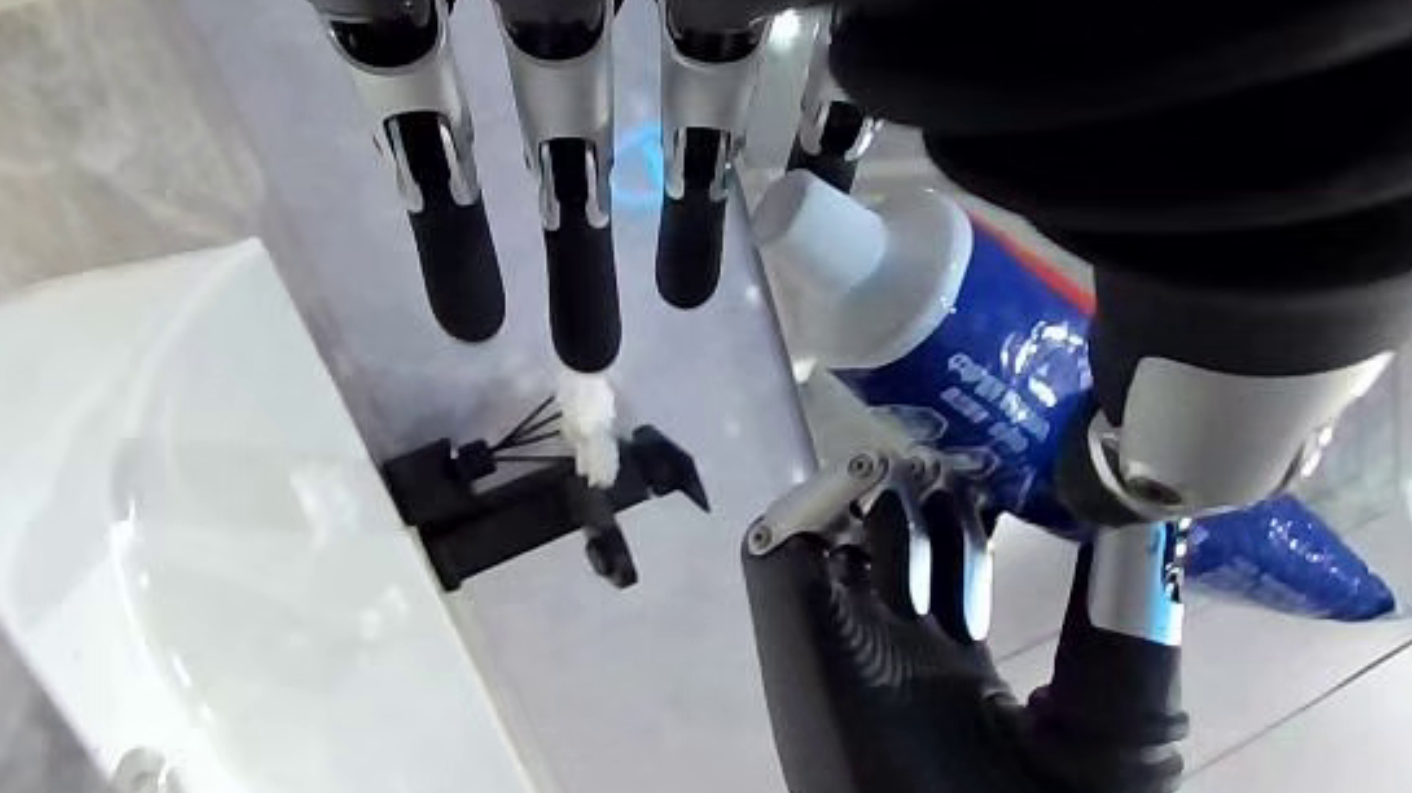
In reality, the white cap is 26 mm wide.
